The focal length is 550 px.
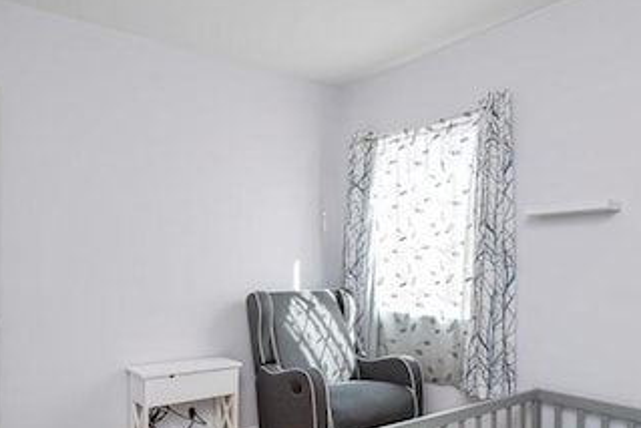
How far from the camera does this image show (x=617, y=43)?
255cm

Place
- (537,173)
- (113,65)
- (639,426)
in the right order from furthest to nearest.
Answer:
(113,65) → (537,173) → (639,426)

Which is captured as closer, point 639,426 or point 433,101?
point 639,426

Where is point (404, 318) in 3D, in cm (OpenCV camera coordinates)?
(58, 71, 358)

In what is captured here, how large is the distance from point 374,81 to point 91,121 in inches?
74.2

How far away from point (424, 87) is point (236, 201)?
4.76 ft

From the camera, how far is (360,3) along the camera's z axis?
293 centimetres

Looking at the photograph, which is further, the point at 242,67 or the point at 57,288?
the point at 242,67

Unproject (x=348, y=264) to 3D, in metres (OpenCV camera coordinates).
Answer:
(0.22, 0.38, 3.97)

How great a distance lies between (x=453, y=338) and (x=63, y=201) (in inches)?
93.0

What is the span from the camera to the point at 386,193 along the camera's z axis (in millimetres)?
3770

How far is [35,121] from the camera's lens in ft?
10.1

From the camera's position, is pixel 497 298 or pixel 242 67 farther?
pixel 242 67

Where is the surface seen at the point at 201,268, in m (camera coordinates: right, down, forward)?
(-0.75, 0.37, 3.56)

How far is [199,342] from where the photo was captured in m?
3.49

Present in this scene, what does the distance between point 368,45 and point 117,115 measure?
1.55 meters

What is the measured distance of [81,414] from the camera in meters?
3.04

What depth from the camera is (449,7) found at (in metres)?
2.93

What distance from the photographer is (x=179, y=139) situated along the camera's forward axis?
355 centimetres

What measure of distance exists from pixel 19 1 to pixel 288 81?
167cm

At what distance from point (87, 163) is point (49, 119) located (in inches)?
11.3

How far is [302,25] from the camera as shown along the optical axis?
323cm

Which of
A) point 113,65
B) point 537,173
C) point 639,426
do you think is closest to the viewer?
point 639,426
